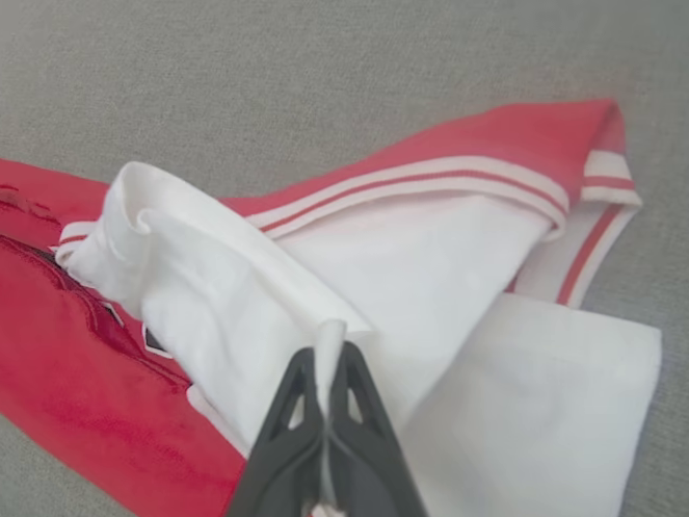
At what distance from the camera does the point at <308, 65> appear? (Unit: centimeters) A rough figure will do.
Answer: 25 cm
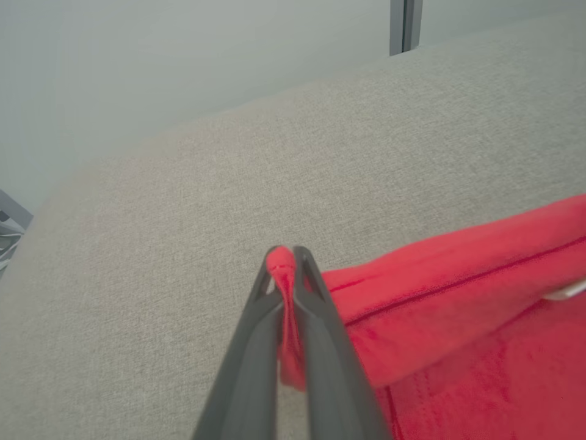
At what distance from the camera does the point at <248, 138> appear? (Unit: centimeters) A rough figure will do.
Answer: 30 cm
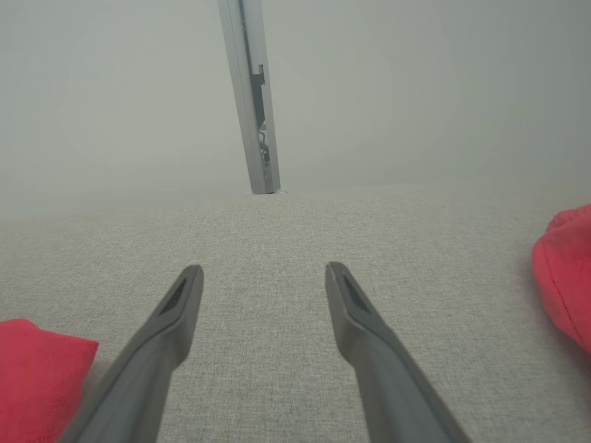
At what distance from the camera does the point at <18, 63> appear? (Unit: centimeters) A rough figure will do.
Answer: 58 cm
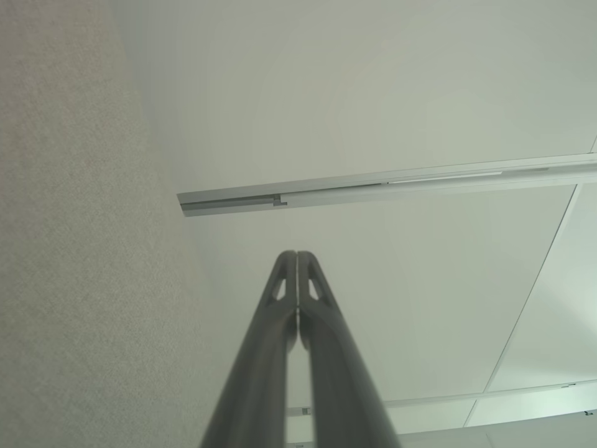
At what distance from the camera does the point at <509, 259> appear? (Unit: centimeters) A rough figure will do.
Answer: 88 cm
